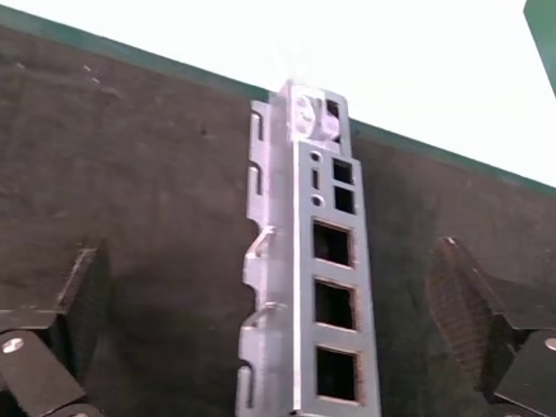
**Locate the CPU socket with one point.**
Can't see any CPU socket

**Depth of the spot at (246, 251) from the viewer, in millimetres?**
188 mm

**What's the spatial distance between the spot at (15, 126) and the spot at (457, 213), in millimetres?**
182 mm

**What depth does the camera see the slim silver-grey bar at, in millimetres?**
166 mm

